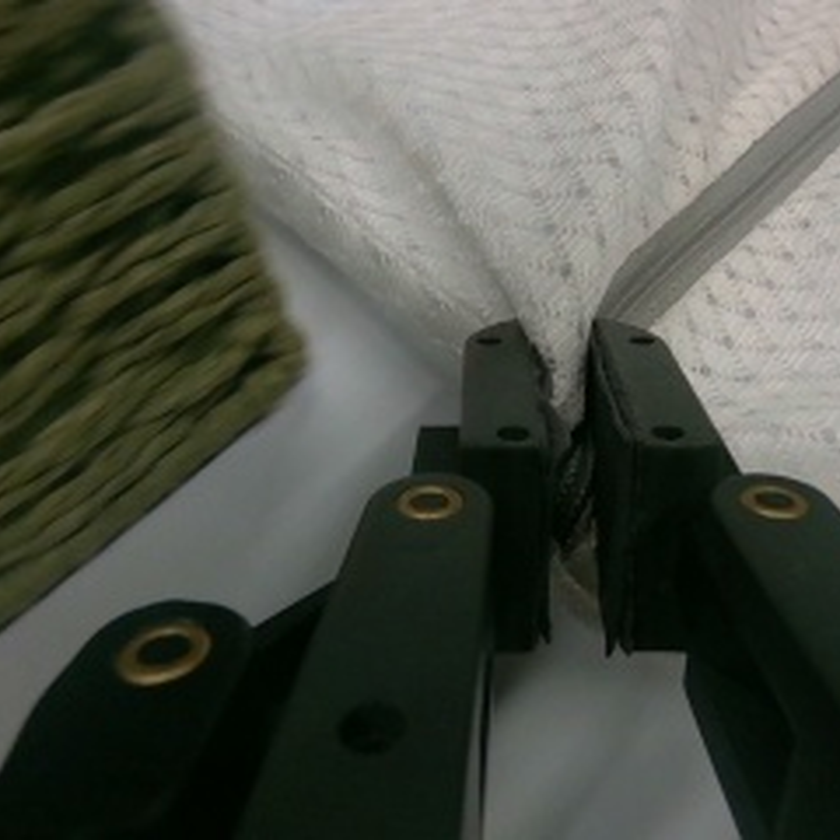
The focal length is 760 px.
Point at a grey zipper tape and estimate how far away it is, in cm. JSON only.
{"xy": [694, 239], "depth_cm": 13.0}
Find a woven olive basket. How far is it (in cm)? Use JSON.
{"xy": [33, 344], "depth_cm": 8.1}
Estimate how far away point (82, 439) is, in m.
0.10
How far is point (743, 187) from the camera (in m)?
0.14
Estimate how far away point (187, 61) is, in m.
0.07
